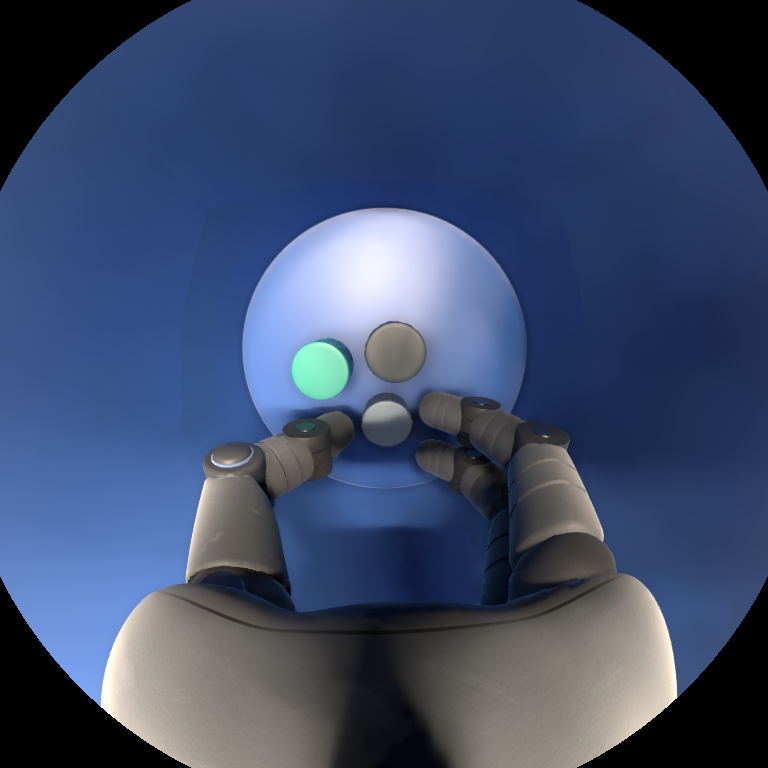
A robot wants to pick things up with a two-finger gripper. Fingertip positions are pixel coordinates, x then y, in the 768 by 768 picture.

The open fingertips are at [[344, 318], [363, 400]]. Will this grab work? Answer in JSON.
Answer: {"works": false, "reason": "blocked"}

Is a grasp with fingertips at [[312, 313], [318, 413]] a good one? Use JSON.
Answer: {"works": true}

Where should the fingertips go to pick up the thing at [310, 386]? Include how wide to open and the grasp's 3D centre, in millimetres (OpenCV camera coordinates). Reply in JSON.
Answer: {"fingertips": [[298, 332], [355, 397]], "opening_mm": 56, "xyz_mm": [-36, -12, 162]}

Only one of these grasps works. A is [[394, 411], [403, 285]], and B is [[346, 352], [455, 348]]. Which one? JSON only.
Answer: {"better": "A", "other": "blocked"}

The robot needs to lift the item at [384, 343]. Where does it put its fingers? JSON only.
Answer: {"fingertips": [[361, 297], [427, 396]]}

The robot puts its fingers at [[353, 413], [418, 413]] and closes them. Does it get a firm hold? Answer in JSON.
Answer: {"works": true}

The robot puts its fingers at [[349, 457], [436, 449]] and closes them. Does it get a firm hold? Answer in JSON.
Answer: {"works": false, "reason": "misses"}

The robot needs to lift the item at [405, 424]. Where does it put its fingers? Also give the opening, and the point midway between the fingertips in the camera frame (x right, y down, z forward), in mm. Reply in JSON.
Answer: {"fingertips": [[347, 415], [424, 414]], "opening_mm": 52, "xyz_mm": [1, 21, 172]}

